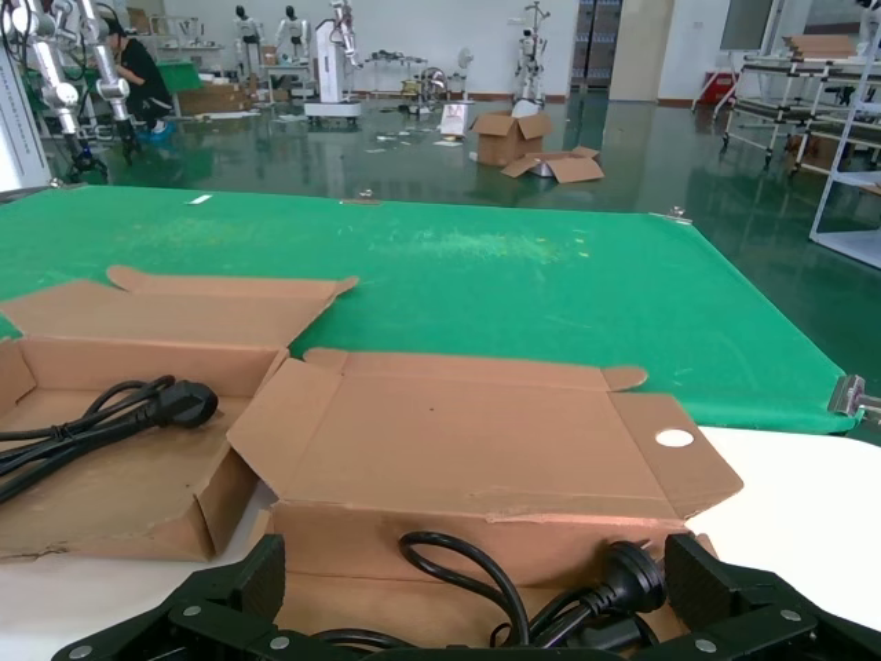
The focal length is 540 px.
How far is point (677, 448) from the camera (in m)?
0.364
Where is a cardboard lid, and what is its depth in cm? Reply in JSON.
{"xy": [147, 309], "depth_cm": 56.2}
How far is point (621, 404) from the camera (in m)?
0.422
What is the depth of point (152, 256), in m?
0.726
